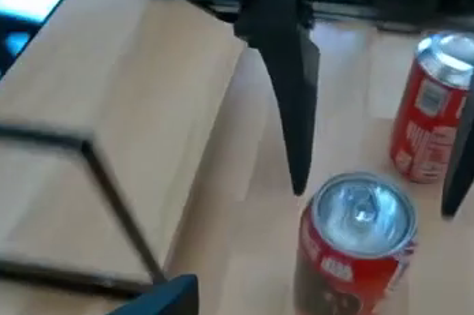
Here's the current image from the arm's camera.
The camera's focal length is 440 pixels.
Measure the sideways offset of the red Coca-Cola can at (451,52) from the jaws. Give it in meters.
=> 0.099 m right
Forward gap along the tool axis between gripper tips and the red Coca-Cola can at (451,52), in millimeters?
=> approximately 232 mm
